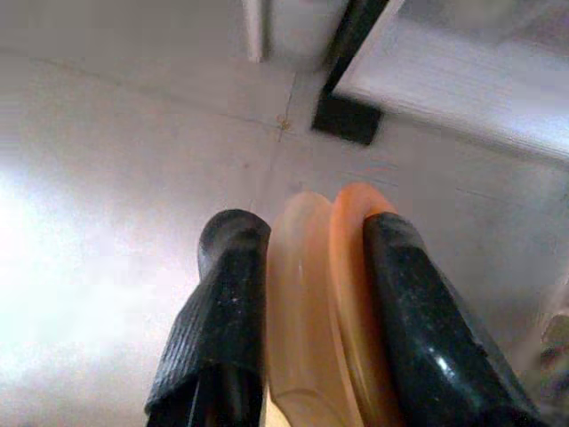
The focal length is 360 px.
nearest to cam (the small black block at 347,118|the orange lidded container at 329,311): orange lidded container
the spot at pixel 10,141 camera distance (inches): 24.5
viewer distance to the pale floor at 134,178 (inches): 25.1
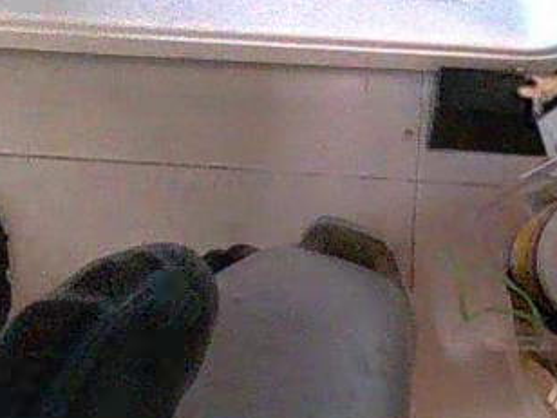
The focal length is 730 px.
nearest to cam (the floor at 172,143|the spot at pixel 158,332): spot at pixel 158,332
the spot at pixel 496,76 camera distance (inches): 20.5
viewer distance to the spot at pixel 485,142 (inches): 21.6
